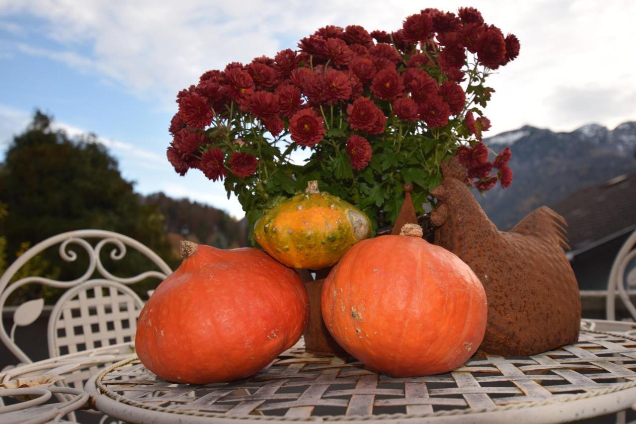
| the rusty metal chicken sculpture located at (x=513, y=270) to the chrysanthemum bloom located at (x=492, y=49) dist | 29.2 cm. |
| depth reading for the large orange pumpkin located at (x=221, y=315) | 68.5 cm. |
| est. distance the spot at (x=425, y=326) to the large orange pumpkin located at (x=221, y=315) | 21.6 cm. |
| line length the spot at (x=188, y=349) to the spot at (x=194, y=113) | 29.3 cm. |
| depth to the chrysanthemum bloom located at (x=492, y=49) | 83.7 cm. |
